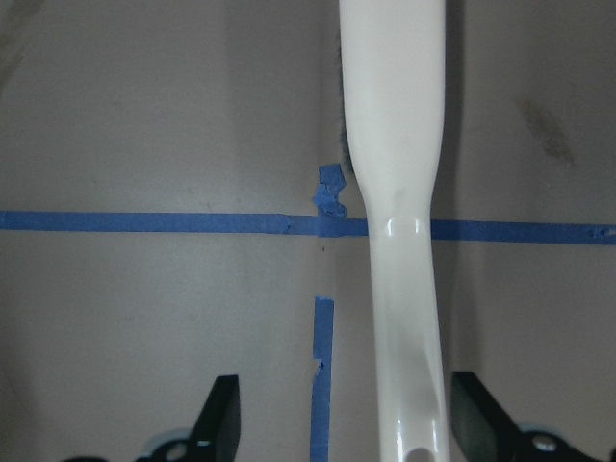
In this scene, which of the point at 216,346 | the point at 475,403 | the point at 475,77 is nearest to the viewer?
the point at 475,403

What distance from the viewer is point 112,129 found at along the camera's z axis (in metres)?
0.23

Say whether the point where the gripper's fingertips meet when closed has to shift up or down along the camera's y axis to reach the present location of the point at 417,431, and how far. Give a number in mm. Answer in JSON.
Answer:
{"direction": "down", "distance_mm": 26}

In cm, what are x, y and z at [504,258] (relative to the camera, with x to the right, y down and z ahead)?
(9.8, 1.4, 22.5)

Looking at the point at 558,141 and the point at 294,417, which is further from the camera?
the point at 294,417

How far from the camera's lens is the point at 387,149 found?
0.559 feet

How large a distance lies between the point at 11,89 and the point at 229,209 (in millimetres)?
126

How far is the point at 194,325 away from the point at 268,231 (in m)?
0.06

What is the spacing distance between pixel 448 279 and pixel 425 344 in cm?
5.4

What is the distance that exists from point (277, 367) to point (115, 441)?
0.10 meters

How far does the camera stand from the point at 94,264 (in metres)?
0.23

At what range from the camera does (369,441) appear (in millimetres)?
242

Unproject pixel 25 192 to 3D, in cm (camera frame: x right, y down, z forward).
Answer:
(-14.8, -2.0, 23.2)

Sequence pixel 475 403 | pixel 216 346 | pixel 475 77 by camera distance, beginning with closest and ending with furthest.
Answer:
pixel 475 403 → pixel 475 77 → pixel 216 346

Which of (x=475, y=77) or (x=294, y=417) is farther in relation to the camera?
(x=294, y=417)

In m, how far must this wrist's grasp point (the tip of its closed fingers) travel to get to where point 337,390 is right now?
0.08

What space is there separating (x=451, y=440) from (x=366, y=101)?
0.18 m

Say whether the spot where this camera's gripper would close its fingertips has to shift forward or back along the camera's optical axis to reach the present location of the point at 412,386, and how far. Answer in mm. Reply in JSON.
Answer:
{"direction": "forward", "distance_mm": 25}

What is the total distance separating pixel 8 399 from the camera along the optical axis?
24.8 cm

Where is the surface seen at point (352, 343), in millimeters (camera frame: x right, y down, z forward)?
(22, 59, 235)

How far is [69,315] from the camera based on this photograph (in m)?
0.24

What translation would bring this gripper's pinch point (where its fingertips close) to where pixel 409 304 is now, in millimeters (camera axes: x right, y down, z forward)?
(28, -28, 21)

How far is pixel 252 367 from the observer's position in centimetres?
23.9

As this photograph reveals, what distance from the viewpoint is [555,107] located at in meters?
0.21

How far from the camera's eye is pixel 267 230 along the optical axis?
9.00 inches

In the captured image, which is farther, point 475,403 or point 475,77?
point 475,77

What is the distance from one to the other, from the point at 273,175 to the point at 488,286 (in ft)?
0.40
